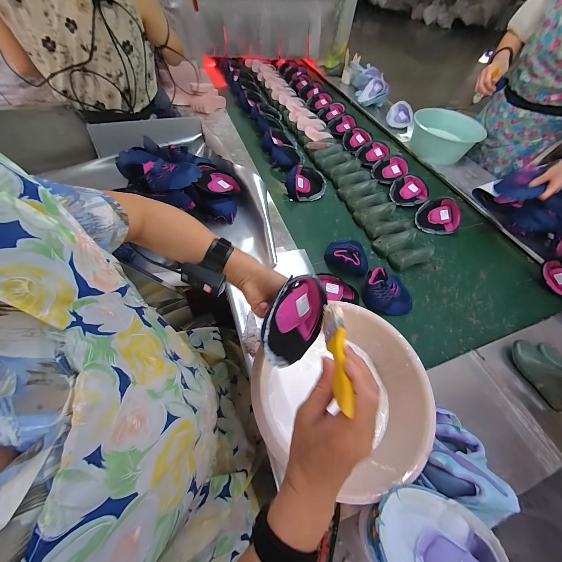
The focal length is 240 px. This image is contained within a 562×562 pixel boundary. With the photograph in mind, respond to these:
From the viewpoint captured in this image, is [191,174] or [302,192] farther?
[302,192]

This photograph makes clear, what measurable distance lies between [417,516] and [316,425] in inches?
10.23

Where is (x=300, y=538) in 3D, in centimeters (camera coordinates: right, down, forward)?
(1.7, 22.6, 21.1)

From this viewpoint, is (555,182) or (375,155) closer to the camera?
(555,182)

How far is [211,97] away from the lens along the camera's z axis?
125.1 centimetres

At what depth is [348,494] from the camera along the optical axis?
33.8cm

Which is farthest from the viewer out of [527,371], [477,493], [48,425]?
[527,371]

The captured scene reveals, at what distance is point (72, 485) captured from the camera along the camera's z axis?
0.537 ft

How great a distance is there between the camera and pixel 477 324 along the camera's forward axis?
0.690 m

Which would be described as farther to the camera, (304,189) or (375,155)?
(375,155)

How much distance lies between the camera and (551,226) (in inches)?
35.41

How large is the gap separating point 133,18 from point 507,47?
131.1 centimetres

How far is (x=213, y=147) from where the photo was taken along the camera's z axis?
0.947 metres

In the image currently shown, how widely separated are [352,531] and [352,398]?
0.381 m

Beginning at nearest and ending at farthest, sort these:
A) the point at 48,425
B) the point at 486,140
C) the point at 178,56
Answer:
the point at 48,425 < the point at 178,56 < the point at 486,140

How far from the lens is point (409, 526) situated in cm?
31.7

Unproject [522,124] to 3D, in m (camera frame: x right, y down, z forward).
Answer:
(0.976, -0.634, 0.969)

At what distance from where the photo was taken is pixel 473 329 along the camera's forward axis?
67.8cm

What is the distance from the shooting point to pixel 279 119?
4.181 ft

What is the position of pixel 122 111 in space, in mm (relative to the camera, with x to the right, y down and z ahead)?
(-551, -589, 833)

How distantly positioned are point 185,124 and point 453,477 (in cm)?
120.8

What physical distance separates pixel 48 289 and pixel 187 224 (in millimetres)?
229

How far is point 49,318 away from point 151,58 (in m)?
1.099
